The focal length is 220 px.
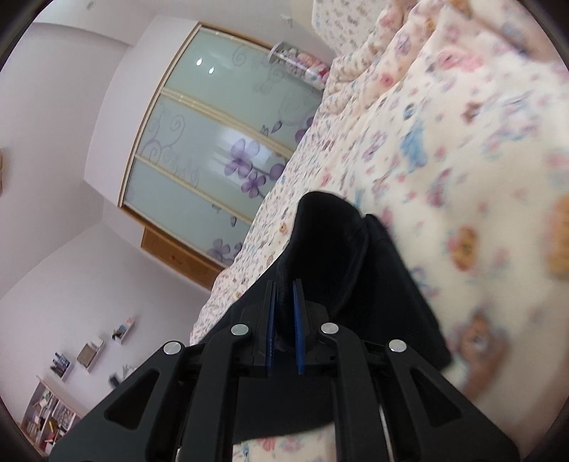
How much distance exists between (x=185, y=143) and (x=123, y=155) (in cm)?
94.8

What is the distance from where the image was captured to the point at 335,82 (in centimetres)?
79.4

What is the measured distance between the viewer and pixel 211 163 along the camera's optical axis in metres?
2.120

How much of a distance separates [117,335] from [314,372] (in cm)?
306.5

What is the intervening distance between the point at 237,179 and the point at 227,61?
128.3 centimetres

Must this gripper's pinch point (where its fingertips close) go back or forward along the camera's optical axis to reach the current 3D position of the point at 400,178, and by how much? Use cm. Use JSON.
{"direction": "forward", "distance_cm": 4.4}

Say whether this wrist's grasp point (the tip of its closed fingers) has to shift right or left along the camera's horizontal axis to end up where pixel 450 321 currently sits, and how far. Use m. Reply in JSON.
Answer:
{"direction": "right", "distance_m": 0.082}

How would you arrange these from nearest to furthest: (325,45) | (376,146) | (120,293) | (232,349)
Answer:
(232,349)
(376,146)
(325,45)
(120,293)

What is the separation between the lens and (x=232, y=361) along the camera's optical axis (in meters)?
0.061

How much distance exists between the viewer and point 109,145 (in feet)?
6.598

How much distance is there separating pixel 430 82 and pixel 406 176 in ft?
0.376

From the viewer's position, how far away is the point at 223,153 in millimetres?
2072

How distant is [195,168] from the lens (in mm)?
2149

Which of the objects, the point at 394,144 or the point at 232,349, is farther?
the point at 394,144

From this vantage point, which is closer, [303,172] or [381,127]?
[381,127]

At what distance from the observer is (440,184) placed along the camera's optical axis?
0.391ft

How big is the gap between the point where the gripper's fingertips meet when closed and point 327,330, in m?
0.057

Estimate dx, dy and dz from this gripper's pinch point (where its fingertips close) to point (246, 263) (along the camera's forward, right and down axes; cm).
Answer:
(88.6, -17.7, 11.3)

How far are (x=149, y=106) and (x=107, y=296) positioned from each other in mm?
2548

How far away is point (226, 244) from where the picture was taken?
2523mm

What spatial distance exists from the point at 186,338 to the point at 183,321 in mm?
299

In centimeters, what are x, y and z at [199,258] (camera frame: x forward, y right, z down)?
(256.2, -105.1, 32.8)

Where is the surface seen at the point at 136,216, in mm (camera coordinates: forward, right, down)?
(2392, -1938, -192)

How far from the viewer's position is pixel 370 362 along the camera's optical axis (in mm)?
61

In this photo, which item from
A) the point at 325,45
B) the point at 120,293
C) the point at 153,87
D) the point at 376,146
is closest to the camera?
the point at 376,146

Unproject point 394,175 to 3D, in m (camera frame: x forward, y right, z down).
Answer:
(0.185, 0.105, -0.054)

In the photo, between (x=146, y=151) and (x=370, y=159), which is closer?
(x=370, y=159)
